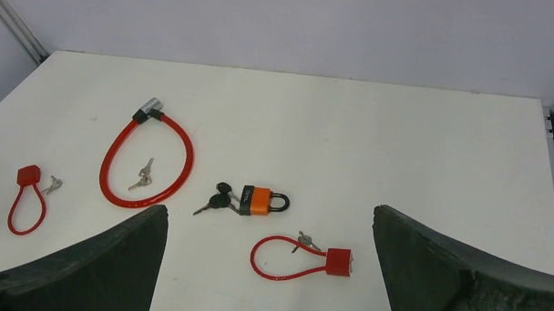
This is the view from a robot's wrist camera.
By how much, and which way, is the padlock @ <255, 200> off to the side of the gripper?
(1) 0.025 m to the right
(2) 0.025 m to the left
2
Relative to the hand, does the key @ <220, 200> fall on the left or right?
(1) right
(2) left
2
Project the fingertip-to-padlock @ <255, 200> vector onto the approach axis: how long is it?
(1) 0.225 m
(2) 0.106 m
1
